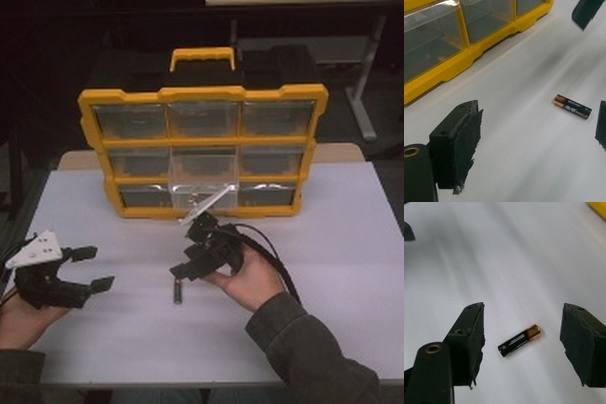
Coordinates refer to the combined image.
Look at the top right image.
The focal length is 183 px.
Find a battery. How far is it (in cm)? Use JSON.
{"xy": [571, 106], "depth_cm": 23.9}
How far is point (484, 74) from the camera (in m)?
0.294
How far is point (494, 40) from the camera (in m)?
0.328
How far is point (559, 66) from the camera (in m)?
0.310
